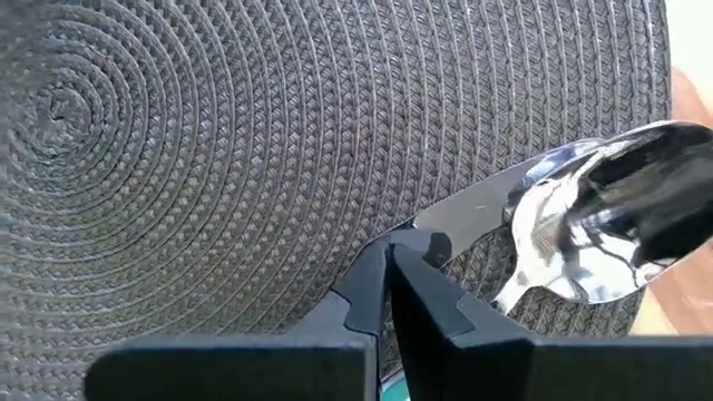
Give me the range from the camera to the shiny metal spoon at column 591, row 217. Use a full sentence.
Seen from the camera, the shiny metal spoon at column 591, row 217 lies at a depth of 4.2 inches.
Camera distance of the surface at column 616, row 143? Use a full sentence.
Measured from the camera, the surface at column 616, row 143 is 4.1 inches away.
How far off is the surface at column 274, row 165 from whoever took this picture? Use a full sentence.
From where the picture was taken, the surface at column 274, row 165 is about 4.4 inches away.
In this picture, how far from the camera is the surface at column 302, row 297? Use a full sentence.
The distance between the camera and the surface at column 302, row 297 comes out to 4.5 inches.
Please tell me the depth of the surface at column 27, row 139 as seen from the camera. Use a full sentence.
Along the camera's viewing axis, the surface at column 27, row 139 is 4.4 inches out.
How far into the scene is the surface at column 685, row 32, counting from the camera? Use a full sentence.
From the viewpoint of this photo, the surface at column 685, row 32 is 4.3 inches away.
